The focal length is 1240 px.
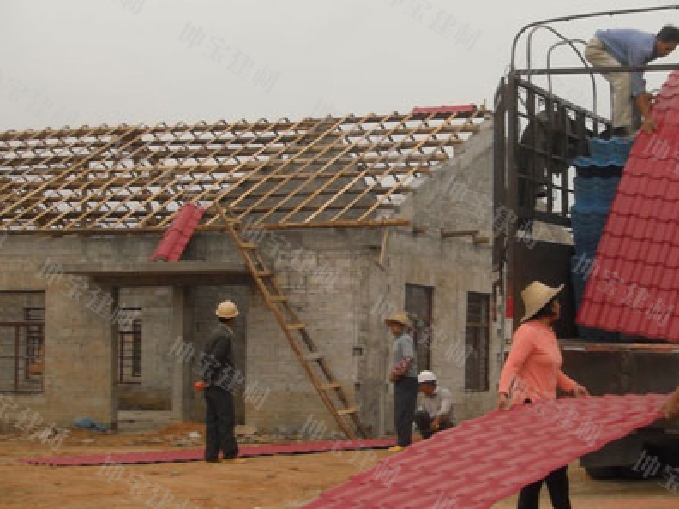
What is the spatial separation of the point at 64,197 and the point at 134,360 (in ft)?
21.1

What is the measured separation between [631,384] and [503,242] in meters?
1.54

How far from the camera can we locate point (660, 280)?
9877mm

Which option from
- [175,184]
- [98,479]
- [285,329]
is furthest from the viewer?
[175,184]

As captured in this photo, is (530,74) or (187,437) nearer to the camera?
(530,74)

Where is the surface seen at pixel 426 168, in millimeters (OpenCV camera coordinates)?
(1365, -1349, 19497)

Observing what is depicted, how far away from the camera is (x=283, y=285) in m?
19.0

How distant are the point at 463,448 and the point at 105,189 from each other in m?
15.0

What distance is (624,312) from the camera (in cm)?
1013

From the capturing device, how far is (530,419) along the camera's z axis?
7971 mm

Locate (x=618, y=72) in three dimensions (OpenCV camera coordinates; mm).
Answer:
(2393, -1561, 10604)

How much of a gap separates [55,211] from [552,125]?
1229 centimetres

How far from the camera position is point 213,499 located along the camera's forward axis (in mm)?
11474

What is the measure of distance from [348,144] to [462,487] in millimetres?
14220

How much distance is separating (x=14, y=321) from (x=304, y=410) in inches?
270

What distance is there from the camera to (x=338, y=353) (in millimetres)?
18428

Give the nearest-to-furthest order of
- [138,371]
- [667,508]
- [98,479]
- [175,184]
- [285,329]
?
[667,508]
[98,479]
[285,329]
[175,184]
[138,371]

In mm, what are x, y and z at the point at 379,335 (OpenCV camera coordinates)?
(606, 1212, 18557)

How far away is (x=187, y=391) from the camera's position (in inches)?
794

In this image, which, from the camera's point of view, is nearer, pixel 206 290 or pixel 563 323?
pixel 563 323

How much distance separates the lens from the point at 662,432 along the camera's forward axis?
32.3 feet

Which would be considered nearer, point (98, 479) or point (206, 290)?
point (98, 479)

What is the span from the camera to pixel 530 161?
10.8 m
